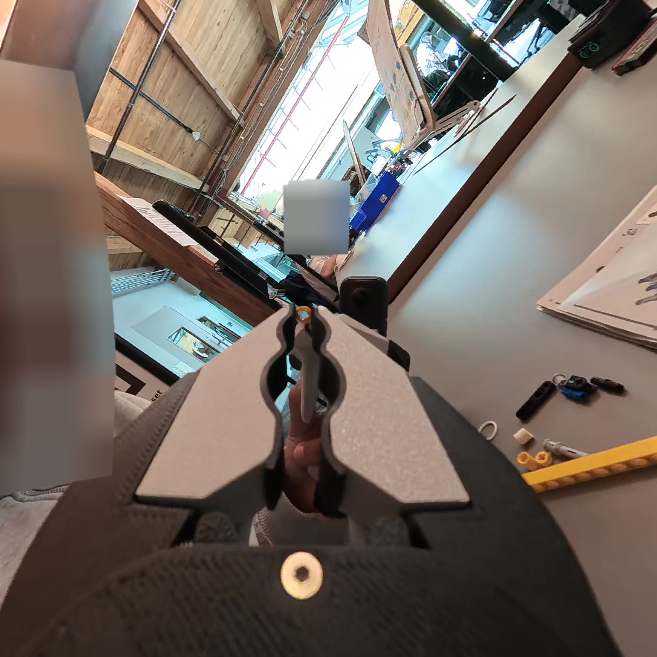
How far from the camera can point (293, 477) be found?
0.281 metres

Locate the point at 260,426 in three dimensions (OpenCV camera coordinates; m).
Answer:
(-0.016, 0.023, 0.077)

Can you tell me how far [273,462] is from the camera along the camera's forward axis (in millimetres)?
70

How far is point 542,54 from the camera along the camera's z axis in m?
0.817

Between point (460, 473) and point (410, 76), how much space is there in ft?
4.025

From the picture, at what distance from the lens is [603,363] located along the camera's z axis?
219mm

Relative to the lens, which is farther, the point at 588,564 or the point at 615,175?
the point at 615,175

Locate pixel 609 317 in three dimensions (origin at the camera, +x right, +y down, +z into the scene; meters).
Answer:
(0.168, -0.005, 0.223)

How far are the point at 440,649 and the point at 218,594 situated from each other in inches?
1.16

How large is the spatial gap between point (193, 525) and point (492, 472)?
58mm

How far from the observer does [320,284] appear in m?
1.987

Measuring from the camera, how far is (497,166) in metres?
0.662

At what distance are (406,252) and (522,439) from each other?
0.534 metres

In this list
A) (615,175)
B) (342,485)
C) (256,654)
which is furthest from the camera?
(615,175)

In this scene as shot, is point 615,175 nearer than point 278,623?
No

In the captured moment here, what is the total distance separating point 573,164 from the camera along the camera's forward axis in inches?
16.28

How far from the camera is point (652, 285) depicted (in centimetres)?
21.3

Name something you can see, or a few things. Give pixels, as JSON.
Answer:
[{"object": "yellow bush", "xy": [302, 314]}]
